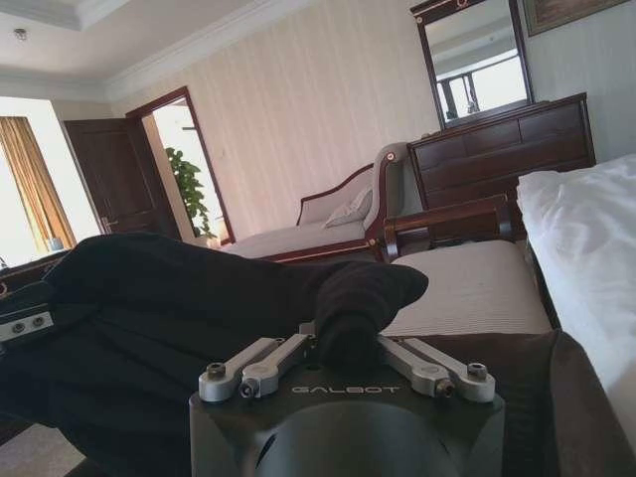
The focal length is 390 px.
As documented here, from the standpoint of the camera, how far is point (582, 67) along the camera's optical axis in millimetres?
2813

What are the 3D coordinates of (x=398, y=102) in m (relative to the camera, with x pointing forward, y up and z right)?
(3.325, 1.196, 0.731)

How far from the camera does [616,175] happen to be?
3.609ft

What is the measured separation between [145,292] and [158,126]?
4.779 meters

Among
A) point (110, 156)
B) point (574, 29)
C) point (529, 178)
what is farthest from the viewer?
point (110, 156)

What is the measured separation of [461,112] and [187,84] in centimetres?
271.3

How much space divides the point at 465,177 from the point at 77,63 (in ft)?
12.282

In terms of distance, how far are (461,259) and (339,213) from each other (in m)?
1.847

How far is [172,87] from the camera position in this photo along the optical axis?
4.078m

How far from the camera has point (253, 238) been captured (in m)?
3.796

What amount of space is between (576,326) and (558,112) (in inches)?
103.34

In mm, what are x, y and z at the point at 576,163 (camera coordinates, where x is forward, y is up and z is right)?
(2556, 523, 1744)

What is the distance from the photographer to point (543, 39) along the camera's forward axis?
284.8 cm

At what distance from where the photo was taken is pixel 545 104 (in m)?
2.552

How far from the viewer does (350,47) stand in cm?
334.8

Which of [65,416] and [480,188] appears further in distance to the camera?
[480,188]

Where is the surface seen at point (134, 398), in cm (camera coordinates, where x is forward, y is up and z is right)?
(26.8, -10.9, -12.4)

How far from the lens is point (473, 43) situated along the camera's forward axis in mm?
2981

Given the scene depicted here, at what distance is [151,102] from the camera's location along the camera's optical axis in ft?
13.849

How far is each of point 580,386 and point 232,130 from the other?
13.142 ft

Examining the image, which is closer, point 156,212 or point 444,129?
point 444,129

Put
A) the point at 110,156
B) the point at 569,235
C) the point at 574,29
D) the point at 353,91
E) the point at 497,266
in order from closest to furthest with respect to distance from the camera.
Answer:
the point at 569,235 → the point at 497,266 → the point at 574,29 → the point at 353,91 → the point at 110,156
